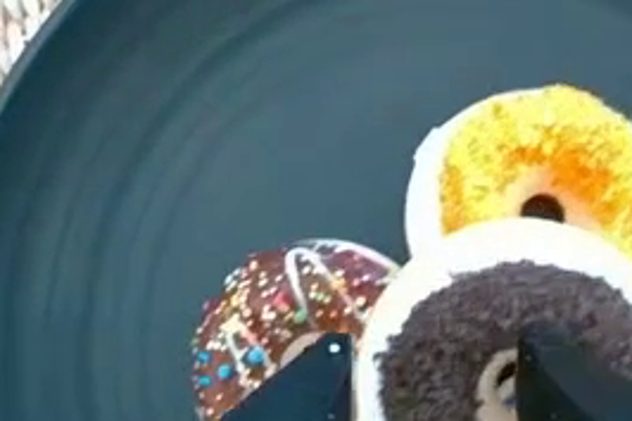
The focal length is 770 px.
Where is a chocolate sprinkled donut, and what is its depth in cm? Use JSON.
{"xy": [264, 312], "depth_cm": 13.7}
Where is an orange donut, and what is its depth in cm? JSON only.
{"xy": [538, 181], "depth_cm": 13.8}
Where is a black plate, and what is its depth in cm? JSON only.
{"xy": [122, 158], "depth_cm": 15.5}
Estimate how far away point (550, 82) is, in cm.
15.9
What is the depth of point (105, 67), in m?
0.150
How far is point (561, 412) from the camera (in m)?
0.081
